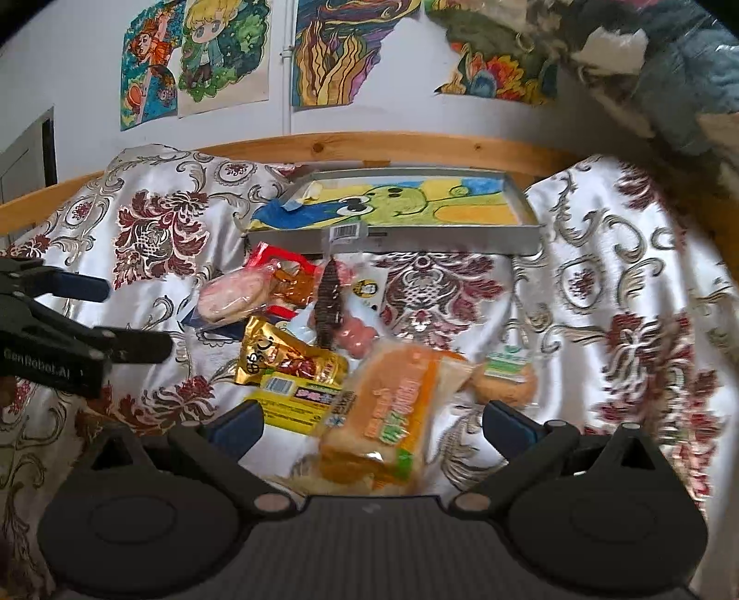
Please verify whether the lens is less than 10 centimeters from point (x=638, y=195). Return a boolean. false
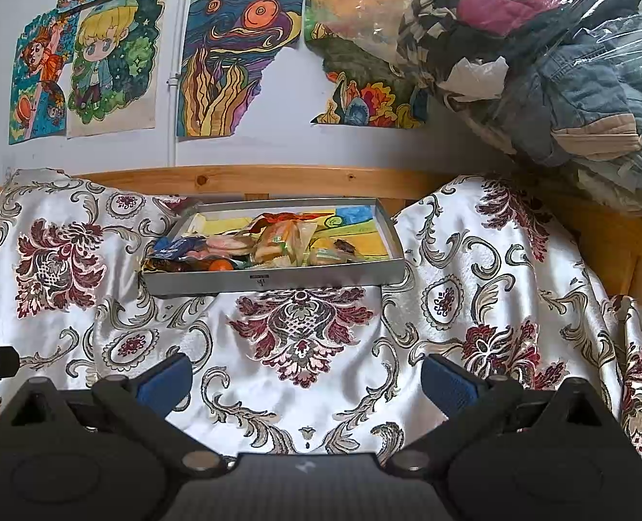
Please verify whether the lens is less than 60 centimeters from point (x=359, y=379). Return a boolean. true
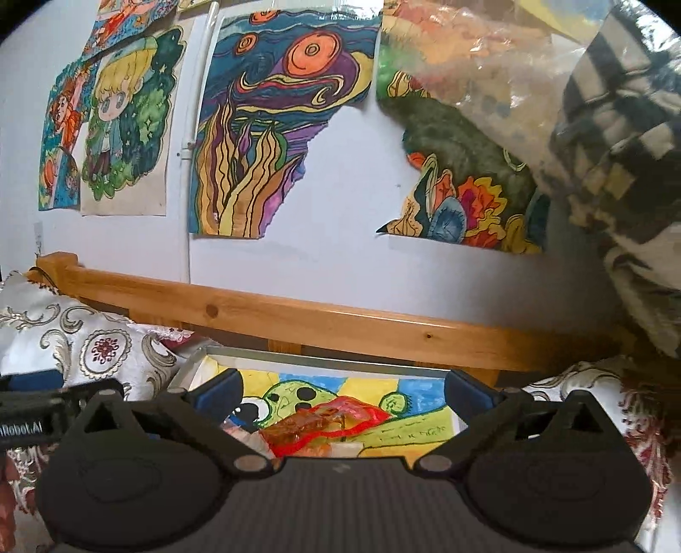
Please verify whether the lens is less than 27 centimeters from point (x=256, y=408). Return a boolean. false
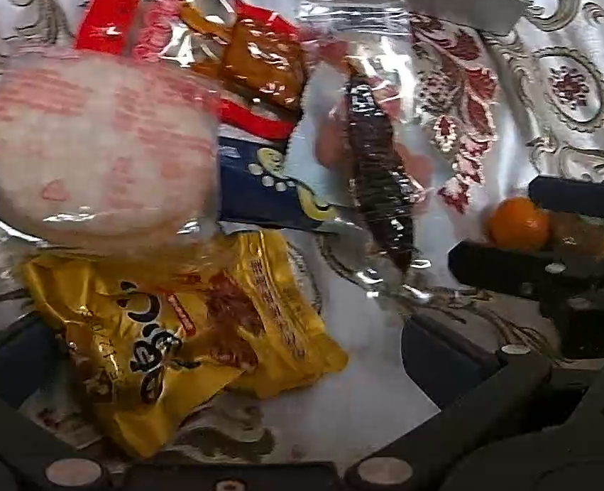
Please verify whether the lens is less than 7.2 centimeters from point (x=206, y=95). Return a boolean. false
